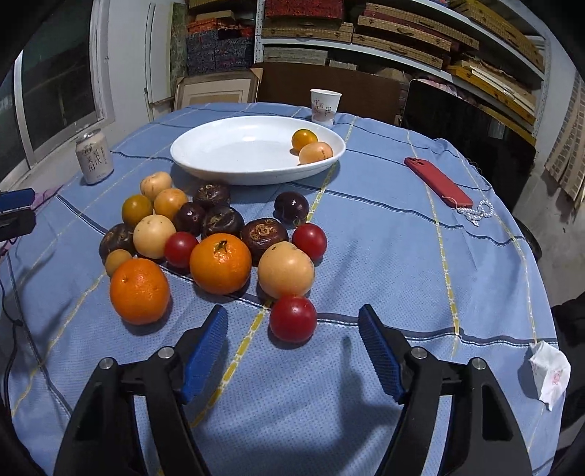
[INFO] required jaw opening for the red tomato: 29 mm
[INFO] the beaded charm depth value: 276 mm
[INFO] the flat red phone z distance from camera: 319 mm
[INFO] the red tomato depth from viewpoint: 130 mm
